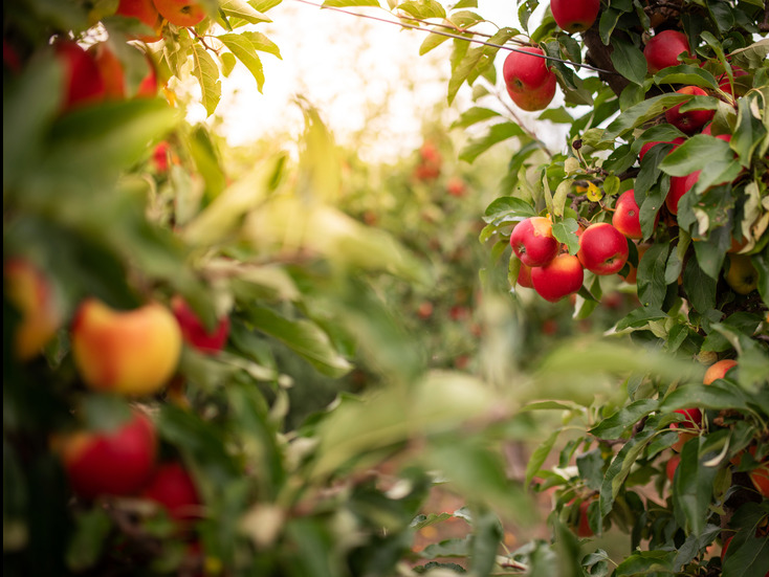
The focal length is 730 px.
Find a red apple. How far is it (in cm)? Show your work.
Pixel: (110, 458)
Edges: (67, 474), (157, 440)
Size in the image = sqrt((157 - 67)^2 + (474 - 440)^2) = 96 px
Actual size ≈ 6.4 cm
Distance = focal length * actual size / size in the image = 730 * 6.4 / 96 = 48.7 cm
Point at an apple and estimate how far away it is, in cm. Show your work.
Pixel: (126, 347)
Edges: (71, 338), (179, 355)
Size in the image = sqrt((179 - 71)^2 + (355 - 338)^2) = 109 px
Actual size ≈ 7.1 cm
Distance = focal length * actual size / size in the image = 730 * 7.1 / 109 = 47.6 cm
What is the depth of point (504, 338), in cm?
49.4
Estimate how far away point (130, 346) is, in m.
0.471
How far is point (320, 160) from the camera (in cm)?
50.5
